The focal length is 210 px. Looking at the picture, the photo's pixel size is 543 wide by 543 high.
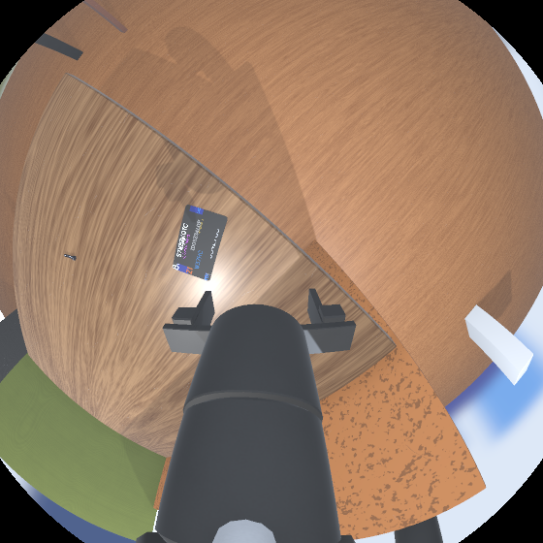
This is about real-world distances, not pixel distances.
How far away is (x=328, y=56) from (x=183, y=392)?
1550mm

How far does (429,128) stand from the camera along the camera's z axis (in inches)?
30.64

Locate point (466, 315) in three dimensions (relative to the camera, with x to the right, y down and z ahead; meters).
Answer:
(1.893, 0.428, 1.313)

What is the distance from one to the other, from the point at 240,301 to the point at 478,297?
226.3 cm

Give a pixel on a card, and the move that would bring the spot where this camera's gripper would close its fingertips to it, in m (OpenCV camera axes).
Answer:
(199, 241), offset (-0.077, -0.061, 0.060)

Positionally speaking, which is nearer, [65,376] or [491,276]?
[65,376]

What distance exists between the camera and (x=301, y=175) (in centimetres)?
93.2

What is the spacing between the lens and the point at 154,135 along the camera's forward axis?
0.18 m

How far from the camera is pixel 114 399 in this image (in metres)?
0.40

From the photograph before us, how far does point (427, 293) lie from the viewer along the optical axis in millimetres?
1198

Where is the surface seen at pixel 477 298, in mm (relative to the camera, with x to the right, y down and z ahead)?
(1977, 256, 1245)

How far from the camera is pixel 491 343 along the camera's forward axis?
94.8 centimetres

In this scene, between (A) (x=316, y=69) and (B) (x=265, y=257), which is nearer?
(B) (x=265, y=257)

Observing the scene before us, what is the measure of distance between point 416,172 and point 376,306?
895 millimetres

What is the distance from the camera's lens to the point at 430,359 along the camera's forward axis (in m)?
1.49

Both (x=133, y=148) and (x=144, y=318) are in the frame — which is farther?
(x=144, y=318)

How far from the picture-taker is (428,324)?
4.298 ft

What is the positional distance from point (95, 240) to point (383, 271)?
1.31 meters
